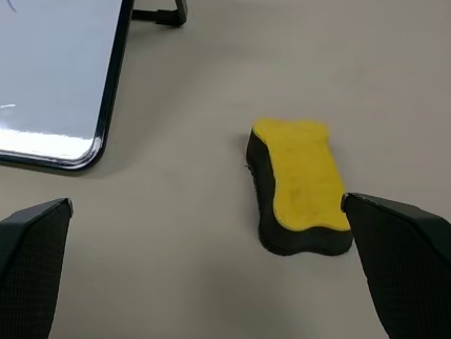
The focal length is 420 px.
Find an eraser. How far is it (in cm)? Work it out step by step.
Location: (299, 183)
Endpoints: (256, 194), (340, 180)
Apparent size = √((340 − 256)² + (194 − 180)²) = 85 px
Real size ≈ 3.6 cm
Depth = focal length × real size ÷ apparent size = 420 × 3.6 ÷ 85 = 17.8 cm
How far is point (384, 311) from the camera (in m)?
0.085
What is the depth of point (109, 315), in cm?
13.8
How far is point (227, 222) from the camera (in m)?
0.179
